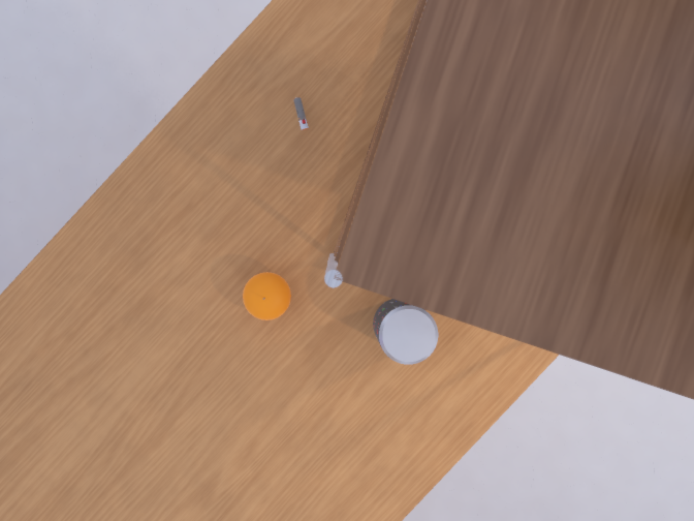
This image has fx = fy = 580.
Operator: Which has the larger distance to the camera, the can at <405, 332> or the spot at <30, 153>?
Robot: The spot at <30, 153> is further away.
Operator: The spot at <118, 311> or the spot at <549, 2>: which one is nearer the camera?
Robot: Going with the spot at <549, 2>.
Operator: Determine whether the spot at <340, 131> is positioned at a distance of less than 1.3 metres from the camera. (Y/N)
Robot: Y
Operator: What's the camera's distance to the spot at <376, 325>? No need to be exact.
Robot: It's roughly 0.77 metres from the lens.
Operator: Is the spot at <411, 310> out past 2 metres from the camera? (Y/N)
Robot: N
